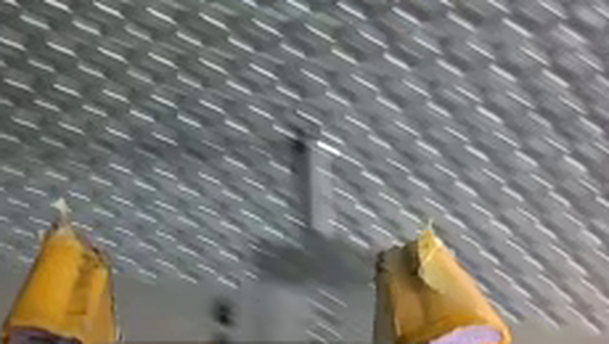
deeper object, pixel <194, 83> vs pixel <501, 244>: pixel <501, 244>
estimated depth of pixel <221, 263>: 392 millimetres
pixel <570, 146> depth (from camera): 340 millimetres
